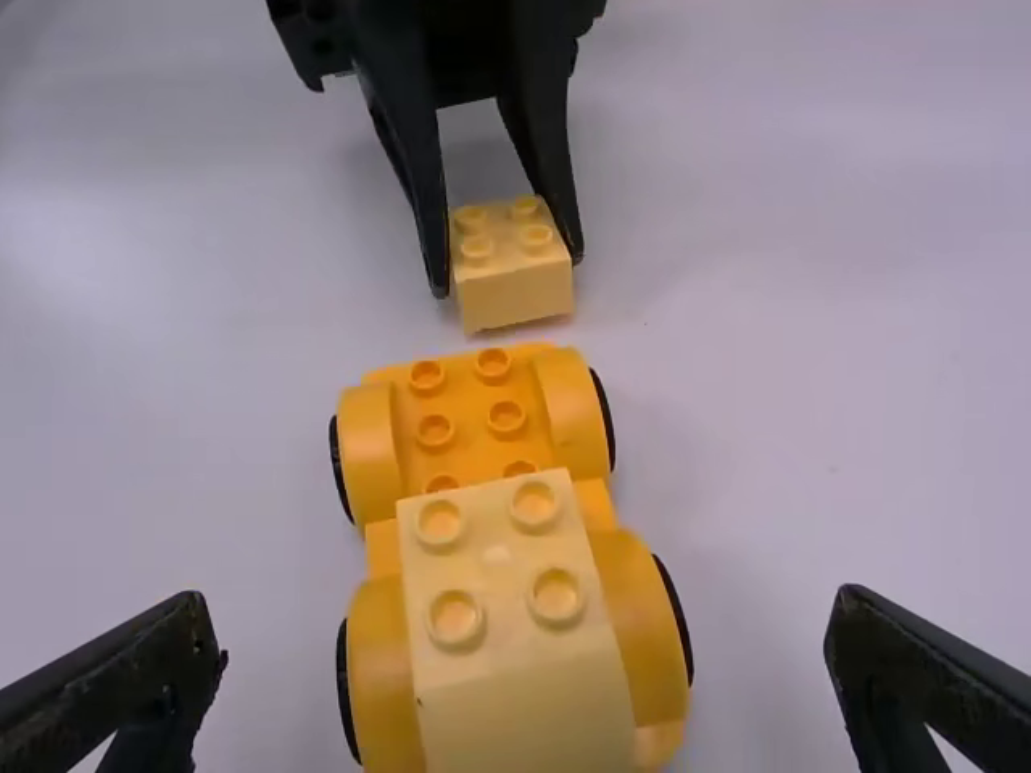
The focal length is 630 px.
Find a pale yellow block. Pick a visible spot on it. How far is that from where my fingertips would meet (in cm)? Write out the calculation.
Where the fingertips would meet: pixel (522, 625), depth: about 9.5 cm
Pale yellow block: pixel (517, 664), depth: about 9.4 cm
Forward = object depth - fingertip depth = 9.4 - 9.5 = -0.1 cm
Right of the fingertips: about -0.1 cm
Down from the fingertips: about 0.6 cm
Total distance = sqrt(forward^2 + right^2 + down^2) = sqrt((-0.1)^2 + (-0.1)^2 + 0.6^2) = 0.6 cm
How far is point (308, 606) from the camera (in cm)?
14.1
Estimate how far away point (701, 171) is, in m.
0.231
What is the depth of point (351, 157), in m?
0.248
